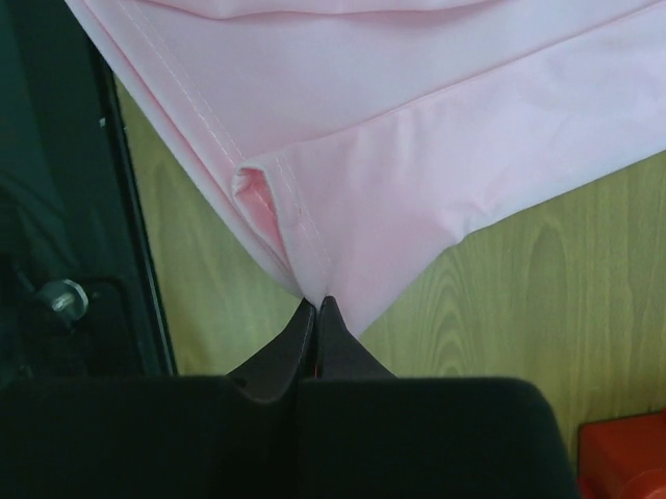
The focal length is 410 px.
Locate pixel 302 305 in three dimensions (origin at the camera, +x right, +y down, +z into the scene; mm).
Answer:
(-11, 18, 135)

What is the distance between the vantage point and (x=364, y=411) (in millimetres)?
32

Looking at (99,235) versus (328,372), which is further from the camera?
(99,235)

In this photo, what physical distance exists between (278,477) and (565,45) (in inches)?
10.53

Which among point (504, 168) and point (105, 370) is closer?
point (504, 168)

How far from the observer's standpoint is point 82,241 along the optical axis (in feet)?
0.835

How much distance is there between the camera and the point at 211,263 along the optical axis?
26.2 centimetres

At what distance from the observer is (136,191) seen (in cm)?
24.9

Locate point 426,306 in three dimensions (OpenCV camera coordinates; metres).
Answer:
(0.061, 0.037, 0.275)

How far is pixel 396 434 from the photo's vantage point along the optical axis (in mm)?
31

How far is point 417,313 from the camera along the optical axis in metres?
0.276

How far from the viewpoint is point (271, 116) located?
230 millimetres

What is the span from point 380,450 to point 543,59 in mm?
264

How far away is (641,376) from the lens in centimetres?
29.7

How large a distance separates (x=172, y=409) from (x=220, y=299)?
24.5cm

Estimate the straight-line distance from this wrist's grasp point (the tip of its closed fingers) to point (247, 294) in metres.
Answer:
0.130

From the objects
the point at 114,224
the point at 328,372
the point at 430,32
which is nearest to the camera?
the point at 328,372

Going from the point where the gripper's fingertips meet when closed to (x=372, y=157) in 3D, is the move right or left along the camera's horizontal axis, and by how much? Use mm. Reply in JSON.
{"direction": "right", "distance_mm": 27}

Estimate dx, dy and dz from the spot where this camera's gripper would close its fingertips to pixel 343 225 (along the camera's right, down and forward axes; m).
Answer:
(0.011, -0.034, 0.079)

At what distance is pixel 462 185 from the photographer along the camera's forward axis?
0.243 m

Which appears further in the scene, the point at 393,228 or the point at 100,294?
the point at 100,294

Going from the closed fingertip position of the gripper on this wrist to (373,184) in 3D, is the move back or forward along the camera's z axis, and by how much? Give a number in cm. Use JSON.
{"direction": "forward", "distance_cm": 8.6}

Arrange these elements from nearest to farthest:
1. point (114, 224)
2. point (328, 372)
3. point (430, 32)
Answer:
point (328, 372)
point (430, 32)
point (114, 224)

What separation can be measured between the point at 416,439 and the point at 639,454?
32.5 centimetres

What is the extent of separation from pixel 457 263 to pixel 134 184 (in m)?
0.209

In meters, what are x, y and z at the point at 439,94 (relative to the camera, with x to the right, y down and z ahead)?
(0.059, -0.090, 0.233)

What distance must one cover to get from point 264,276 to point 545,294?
190mm
